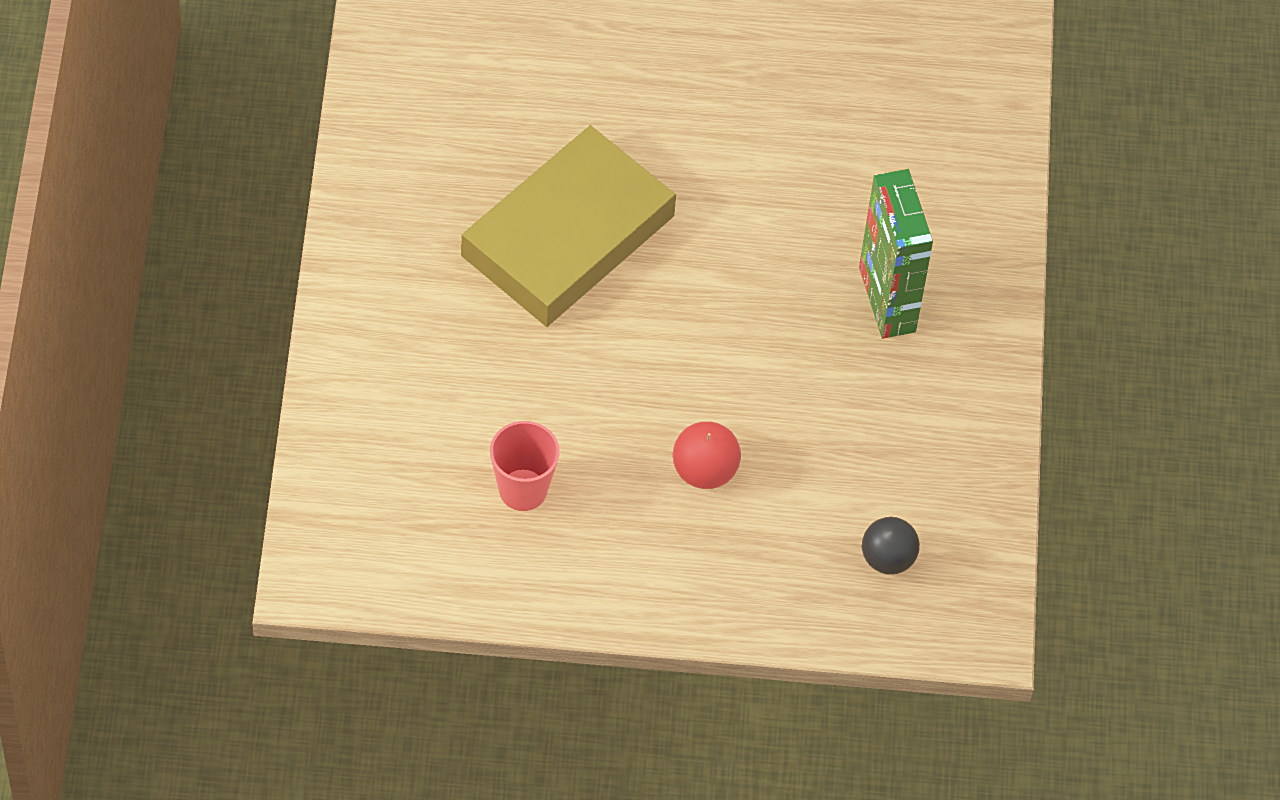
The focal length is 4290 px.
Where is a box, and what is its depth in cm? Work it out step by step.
Position in the image: (568, 225)
Opposite edges: (498, 285), (637, 164)
Apparent size = sqrt((637 - 498)^2 + (285 - 164)^2) = 184 px
Real size: about 19.6 cm
Distance = focal length * real size / apparent size = 4290 * 19.6 / 184 = 457.0 cm
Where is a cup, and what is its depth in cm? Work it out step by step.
Position in the image: (524, 463)
Opposite edges: (525, 421), (525, 510)
Apparent size = 510 - 421 = 89 px
Real size: about 8.8 cm
Distance = focal length * real size / apparent size = 4290 * 8.8 / 89 = 424.2 cm
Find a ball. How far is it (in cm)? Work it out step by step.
Position in the image: (890, 545)
Opposite edges: (862, 546), (919, 546)
Apparent size = 919 - 862 = 57 px
Real size: about 5.5 cm
Distance = focal length * real size / apparent size = 4290 * 5.5 / 57 = 413.9 cm
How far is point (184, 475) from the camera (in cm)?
496.5
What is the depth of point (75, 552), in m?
4.706
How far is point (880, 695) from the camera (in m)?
4.859
